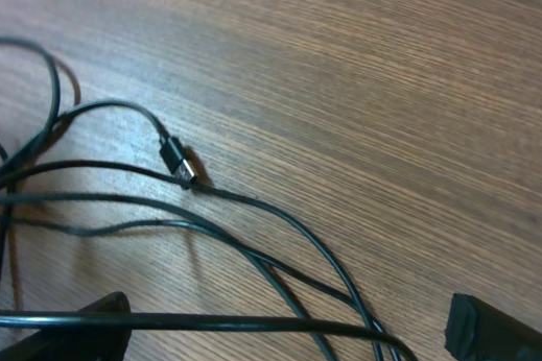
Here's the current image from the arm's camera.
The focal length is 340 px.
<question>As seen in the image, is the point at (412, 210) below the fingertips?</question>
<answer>No.</answer>
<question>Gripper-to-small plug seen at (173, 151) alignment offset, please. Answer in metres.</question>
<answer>Left: 0.068 m and up: 0.011 m.</answer>
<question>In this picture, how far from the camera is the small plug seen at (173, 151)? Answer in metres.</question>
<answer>0.189 m.</answer>
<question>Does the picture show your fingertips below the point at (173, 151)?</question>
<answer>Yes.</answer>
